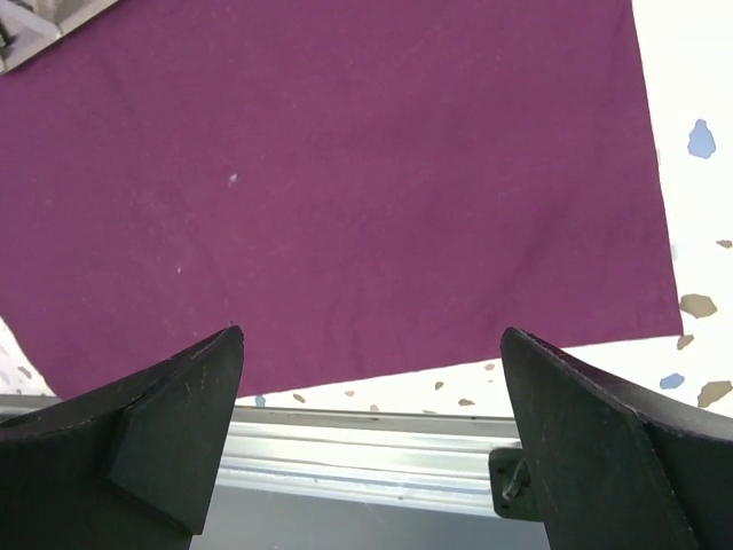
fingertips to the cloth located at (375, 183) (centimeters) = 16.7
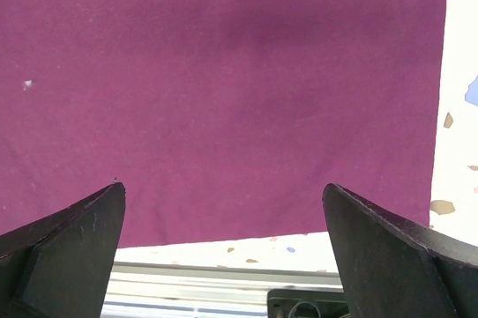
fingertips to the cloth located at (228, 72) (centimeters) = 9.2
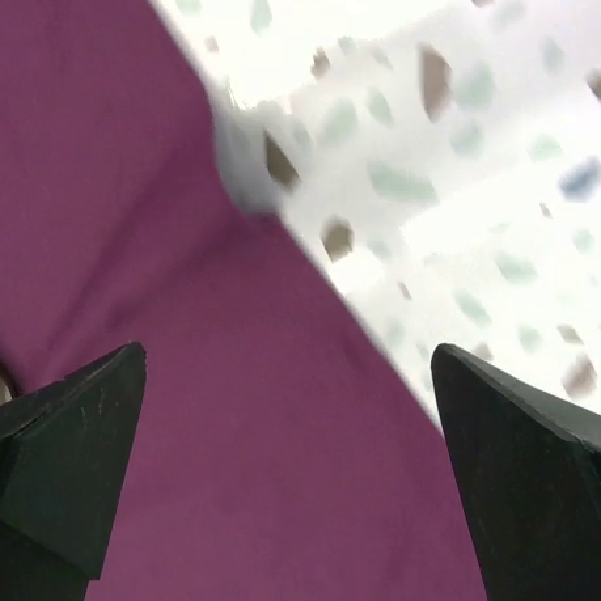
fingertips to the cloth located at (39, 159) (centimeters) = 16.9
